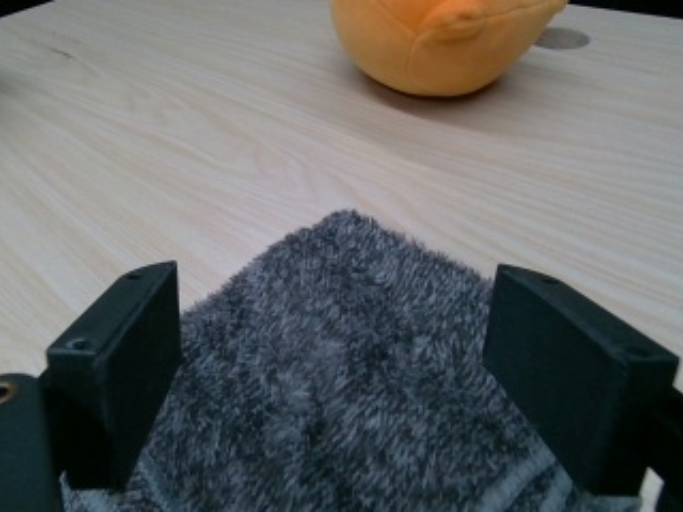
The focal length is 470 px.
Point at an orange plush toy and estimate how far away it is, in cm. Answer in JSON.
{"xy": [434, 48], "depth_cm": 26.0}
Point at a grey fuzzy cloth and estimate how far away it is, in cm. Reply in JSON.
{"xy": [340, 410], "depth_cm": 14.5}
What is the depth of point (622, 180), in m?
0.244
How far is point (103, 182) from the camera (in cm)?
28.4
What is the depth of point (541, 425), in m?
0.082
